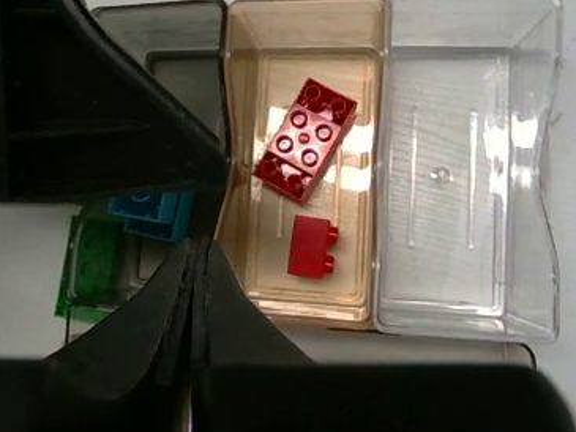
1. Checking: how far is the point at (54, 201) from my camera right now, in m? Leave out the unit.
0.204
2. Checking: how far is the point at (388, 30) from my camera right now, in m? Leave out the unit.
0.295
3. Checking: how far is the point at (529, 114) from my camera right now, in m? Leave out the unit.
0.351
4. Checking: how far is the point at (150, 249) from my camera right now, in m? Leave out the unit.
0.375
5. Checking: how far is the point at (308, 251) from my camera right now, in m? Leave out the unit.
0.333
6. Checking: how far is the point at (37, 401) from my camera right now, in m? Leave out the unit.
0.033
